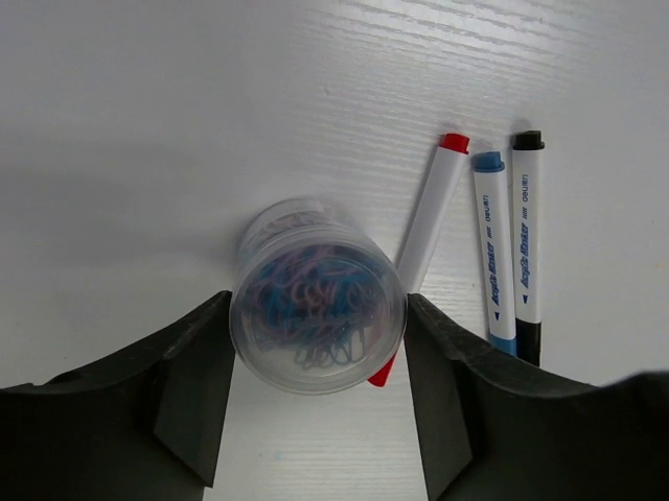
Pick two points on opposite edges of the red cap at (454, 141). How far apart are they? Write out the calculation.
Actual size ≈ 1.0 cm
Edges: (443, 138), (467, 145)
Size in pixels = √((467 - 443)² + (145 - 138)²) = 25 px
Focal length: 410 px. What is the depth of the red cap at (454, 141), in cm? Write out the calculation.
Depth = focal length × actual size / size in pixels = 410 × 1.0 / 25 = 16.4 cm
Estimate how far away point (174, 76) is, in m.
0.15
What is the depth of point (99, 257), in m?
0.17
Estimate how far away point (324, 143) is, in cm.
16.7
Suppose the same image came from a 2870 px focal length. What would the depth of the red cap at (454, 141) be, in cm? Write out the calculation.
Depth = focal length × actual size / size in pixels = 2870 × 1.0 / 25 = 114.8 cm
